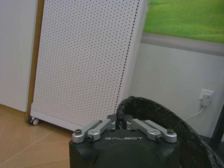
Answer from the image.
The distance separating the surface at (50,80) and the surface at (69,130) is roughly 13.7in.
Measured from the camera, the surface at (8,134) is 29.5in away.
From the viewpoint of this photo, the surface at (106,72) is 28.2in away.
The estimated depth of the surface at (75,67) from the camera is 29.9in.
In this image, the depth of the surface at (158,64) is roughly 43.6in.
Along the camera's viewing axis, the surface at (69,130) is 35.7in out.
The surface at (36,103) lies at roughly 33.9in from the camera.
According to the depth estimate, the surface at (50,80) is 32.0in from the camera.
